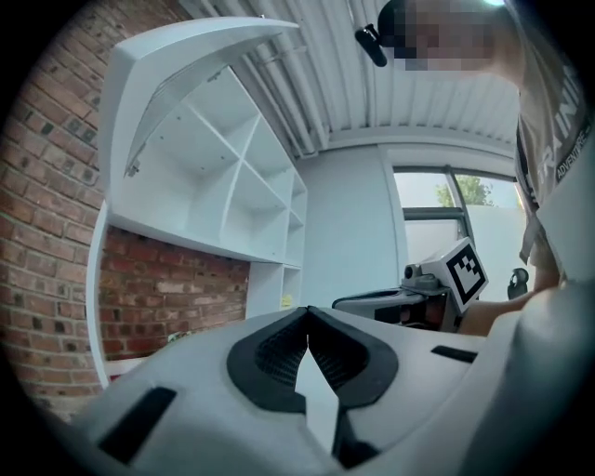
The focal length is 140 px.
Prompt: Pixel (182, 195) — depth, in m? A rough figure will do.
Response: ~0.44 meters.

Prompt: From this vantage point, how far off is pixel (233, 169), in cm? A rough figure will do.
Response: ~44 centimeters.

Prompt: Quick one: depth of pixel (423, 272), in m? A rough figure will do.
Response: ~0.16 meters.

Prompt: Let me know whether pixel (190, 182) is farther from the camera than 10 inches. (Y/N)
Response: Y.

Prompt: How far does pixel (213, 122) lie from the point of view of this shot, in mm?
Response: ~511 millimeters.

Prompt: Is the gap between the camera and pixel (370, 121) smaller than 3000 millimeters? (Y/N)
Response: Y.

